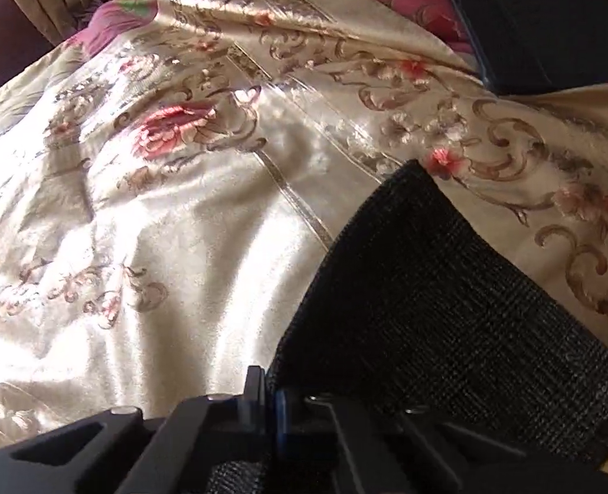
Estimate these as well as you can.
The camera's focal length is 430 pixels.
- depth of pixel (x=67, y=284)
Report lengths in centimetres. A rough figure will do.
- I'd estimate 28 centimetres.
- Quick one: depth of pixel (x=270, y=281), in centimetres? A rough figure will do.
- 22 centimetres from the camera.
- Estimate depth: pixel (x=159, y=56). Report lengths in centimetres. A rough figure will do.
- I'd say 46 centimetres.
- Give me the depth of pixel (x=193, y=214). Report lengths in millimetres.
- Somewhere near 282 millimetres.
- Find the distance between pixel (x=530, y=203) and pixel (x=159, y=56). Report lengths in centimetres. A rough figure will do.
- Approximately 43 centimetres.
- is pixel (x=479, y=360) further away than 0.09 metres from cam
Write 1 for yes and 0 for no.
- 1
